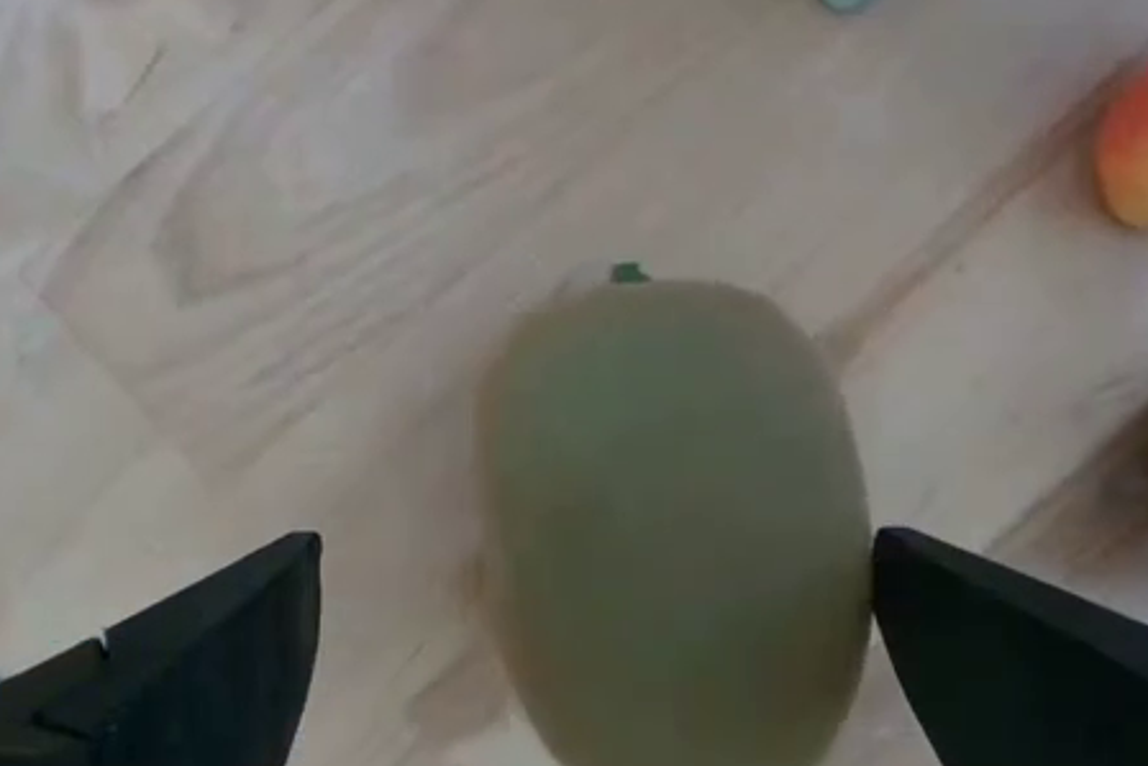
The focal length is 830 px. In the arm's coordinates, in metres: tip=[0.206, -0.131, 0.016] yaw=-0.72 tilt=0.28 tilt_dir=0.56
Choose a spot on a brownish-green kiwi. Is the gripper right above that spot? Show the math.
Brownish-green kiwi: at (677, 546)
Where the gripper would land: (592, 556)
Offset right in the picture ≈ 0.010 m
Offset up in the picture ≈ 0.002 m
Picture right, in the arm's axes = (cos(yaw), sin(yaw)) = (cos(-0.72), sin(-0.72)) = (0.752, -0.659)
Picture up, in the arm's axes = (-sin(yaw), cos(yaw)) = (0.659, 0.752)
Move = offset right · picture right + offset up · picture up = 0.010 · (0.752, -0.659) + 0.002 · (0.659, 0.752) = (0.009, -0.005) m
Goal = tip + move = (0.206, -0.131) + (0.009, -0.005) = (0.215, -0.136) m
Length of the move = √(0.009² + (-0.005)²) = 0.010 m
Lined up (within 0.02 m)? 0.010 < 0.02, so yes
